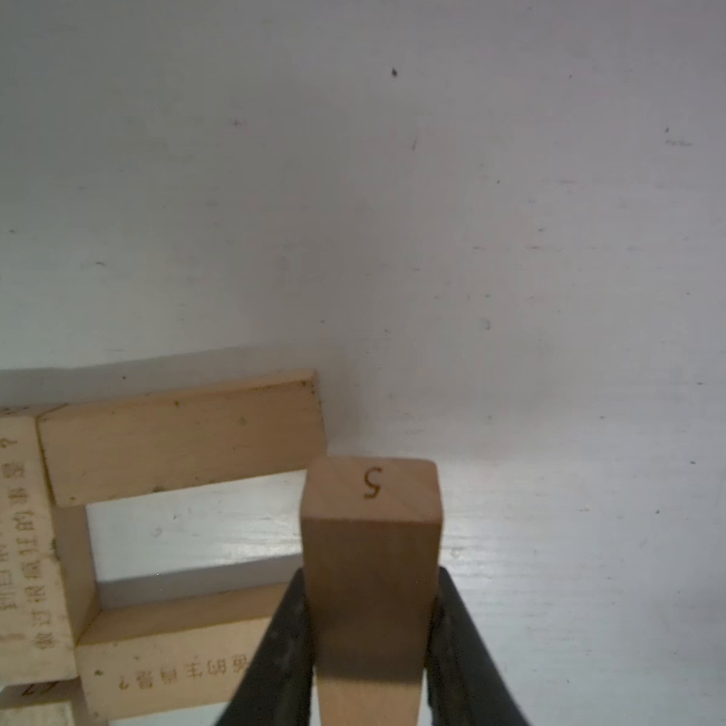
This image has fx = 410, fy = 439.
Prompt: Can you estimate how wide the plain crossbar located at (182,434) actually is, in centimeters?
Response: 2.6 centimeters.

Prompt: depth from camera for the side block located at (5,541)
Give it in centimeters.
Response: 11.2 centimeters.

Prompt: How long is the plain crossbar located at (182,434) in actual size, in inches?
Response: 3.0 inches.

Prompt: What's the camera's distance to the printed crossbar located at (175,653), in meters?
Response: 0.121 meters.

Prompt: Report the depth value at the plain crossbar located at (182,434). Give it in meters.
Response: 0.112 meters.

